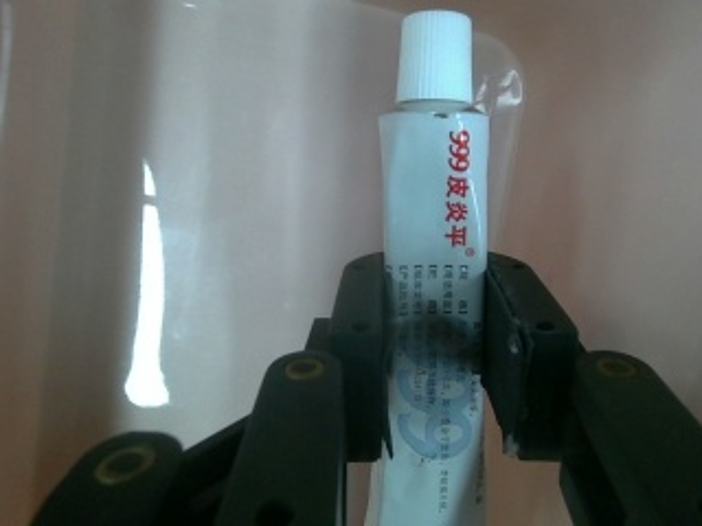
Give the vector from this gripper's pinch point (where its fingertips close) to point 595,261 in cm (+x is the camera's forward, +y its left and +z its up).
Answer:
(1.2, -4.7, 0.7)

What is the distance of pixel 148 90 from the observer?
0.15 m

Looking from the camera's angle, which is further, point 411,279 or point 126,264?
point 126,264

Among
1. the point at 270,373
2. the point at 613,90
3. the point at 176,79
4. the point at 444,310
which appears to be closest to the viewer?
the point at 270,373

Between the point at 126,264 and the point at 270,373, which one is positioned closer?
the point at 270,373

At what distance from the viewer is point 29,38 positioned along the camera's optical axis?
0.14 metres

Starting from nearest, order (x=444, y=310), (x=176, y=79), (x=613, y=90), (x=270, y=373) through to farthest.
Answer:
1. (x=270, y=373)
2. (x=444, y=310)
3. (x=613, y=90)
4. (x=176, y=79)

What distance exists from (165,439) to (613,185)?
0.12 m

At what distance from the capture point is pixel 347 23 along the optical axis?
152 millimetres

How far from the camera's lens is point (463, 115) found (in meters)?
0.09

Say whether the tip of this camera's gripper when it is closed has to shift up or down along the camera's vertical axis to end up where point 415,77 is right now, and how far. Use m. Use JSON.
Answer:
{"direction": "up", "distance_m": 0.043}

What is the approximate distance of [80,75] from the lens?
0.465 ft

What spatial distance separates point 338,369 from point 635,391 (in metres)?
0.04

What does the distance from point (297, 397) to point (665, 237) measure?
0.09 meters

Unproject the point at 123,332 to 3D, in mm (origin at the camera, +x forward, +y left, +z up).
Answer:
(153, 70, -22)

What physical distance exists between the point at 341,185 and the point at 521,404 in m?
0.10

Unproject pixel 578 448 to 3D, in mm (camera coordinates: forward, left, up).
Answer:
(68, -34, -28)

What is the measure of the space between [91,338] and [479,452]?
0.396 feet

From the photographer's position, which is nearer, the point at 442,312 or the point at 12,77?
the point at 442,312

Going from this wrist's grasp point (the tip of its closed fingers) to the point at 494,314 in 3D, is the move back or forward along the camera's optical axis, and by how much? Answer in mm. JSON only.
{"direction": "back", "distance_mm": 22}

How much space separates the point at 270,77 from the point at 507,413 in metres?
0.12

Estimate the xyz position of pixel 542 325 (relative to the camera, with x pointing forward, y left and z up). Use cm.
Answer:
(7.6, -3.2, -1.0)

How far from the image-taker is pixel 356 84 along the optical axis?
0.15 metres

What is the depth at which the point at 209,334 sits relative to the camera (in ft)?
0.52

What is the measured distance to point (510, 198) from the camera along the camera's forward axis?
0.17 metres

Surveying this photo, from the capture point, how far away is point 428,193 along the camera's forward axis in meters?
0.09

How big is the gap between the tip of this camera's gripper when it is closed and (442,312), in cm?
1.8
